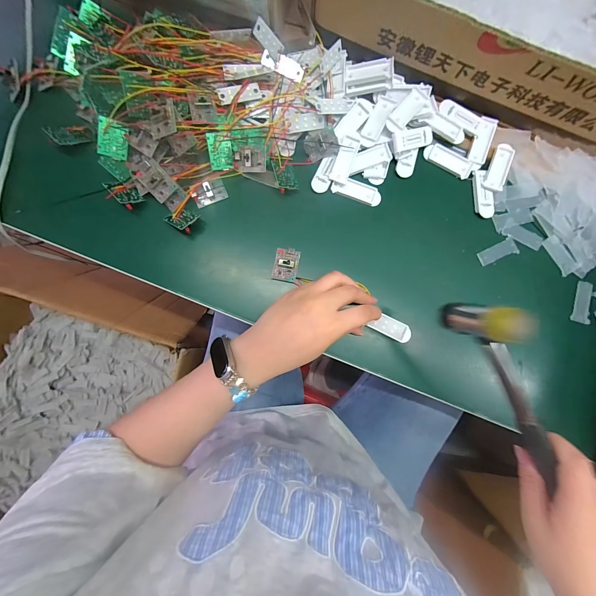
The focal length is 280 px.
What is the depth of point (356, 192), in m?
0.31
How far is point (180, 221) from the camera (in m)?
0.29
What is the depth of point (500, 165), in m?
0.32
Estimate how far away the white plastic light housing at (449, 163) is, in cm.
32.5
